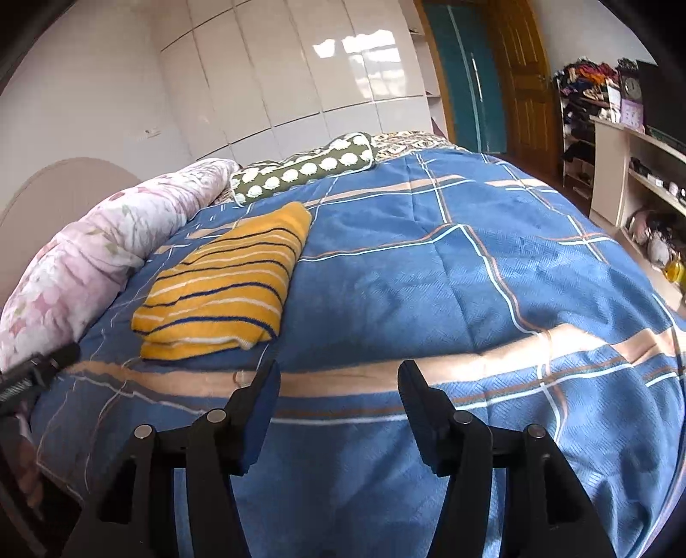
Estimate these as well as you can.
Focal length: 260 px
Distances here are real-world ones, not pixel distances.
The point at (x=212, y=171) and the point at (x=468, y=157) sit about 1013 mm from each other.
The point at (x=437, y=347) lies at roughly 189 mm from the camera.
In the comparison between the point at (x=468, y=157) and the point at (x=212, y=171), the closer to the camera is the point at (x=468, y=157).
Seen from the camera, the point at (x=359, y=424) lies at a depth of 160 mm.
Of the point at (x=478, y=90) and the point at (x=185, y=178), the one farther from the camera is the point at (x=478, y=90).
The distance between the lens and the point at (x=113, y=258) is 448 mm.
